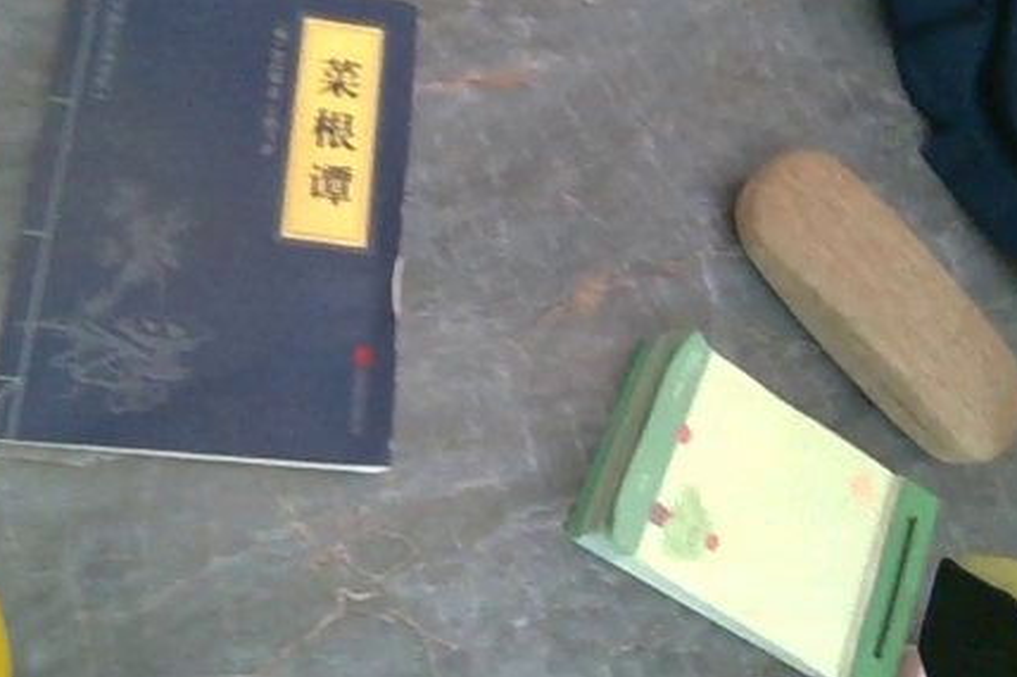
1. Exchanging the booklet with the notepad, does the booklet travel toward the image's left or right side?
A: left B: right
B
2. Starting at the notepad in the picture, which direction, right or left, leads horizontally to the booklet?
A: right B: left
B
3. With columns numbered from the right edge, is the column shift that would bring the tan case at (877, 307) to the centre negative or positive?
A: positive B: negative
A
